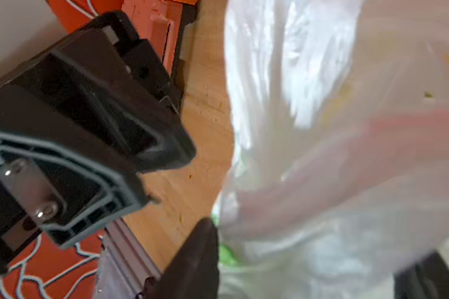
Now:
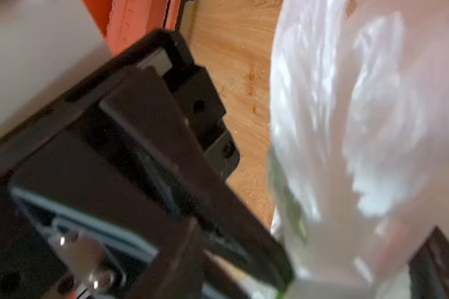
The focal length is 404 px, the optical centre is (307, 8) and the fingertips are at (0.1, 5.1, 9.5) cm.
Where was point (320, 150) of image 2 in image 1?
[261, 89]
